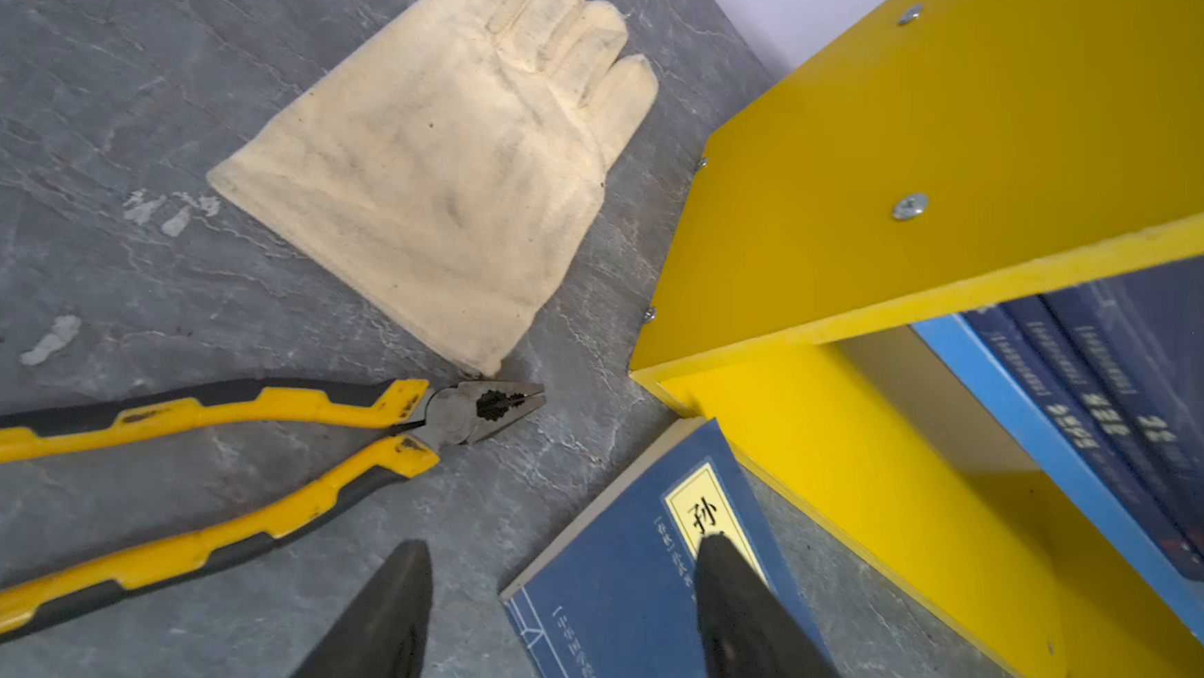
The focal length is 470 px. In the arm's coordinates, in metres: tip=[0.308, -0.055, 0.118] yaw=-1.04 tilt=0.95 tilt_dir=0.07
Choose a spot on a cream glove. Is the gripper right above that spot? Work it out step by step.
Cream glove: pixel (430, 172)
Spot straight below the gripper: (403, 530)
Gap right in the picture ≈ -0.006 m, after correcting for the viewing angle (in raw pixels, the point is right of the landing spot)
Gap up in the picture ≈ 0.145 m
Picture right, in the arm's axes = (cos(yaw), sin(yaw)) = (cos(-1.04), sin(-1.04)) = (0.506, -0.862)
Picture up, in the arm's axes = (-sin(yaw), cos(yaw)) = (0.862, 0.506)
Move = gap right * picture right + gap up * picture up = -0.006 * (0.506, -0.862) + 0.145 * (0.862, 0.506) = (0.122, 0.079) m
Goal = tip + move = (0.308, -0.055) + (0.122, 0.079) = (0.430, 0.024) m
Distance to move = sqrt(0.122^2 + 0.079^2) = 0.145 m
Lined up (within 0.02 m)? 0.145 >= 0.02, so no
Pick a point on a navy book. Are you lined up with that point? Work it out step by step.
Navy book: pixel (600, 602)
Spot straight below the gripper: (403, 530)
Gap right in the picture ≈ 0.083 m
Gap up in the picture ≈ -0.029 m
Picture right, in the arm's axes = (cos(yaw), sin(yaw)) = (cos(-1.04), sin(-1.04)) = (0.506, -0.862)
Picture up, in the arm's axes = (-sin(yaw), cos(yaw)) = (0.862, 0.506)
Move = gap right * picture right + gap up * picture up = 0.083 * (0.506, -0.862) + (-0.029) * (0.862, 0.506) = (0.017, -0.086) m
Goal = tip + move = (0.308, -0.055) + (0.017, -0.086) = (0.325, -0.141) m
Distance to move = sqrt(0.017^2 + (-0.086)^2) = 0.088 m
Lined up (within 0.02 m)? 0.088 >= 0.02, so no
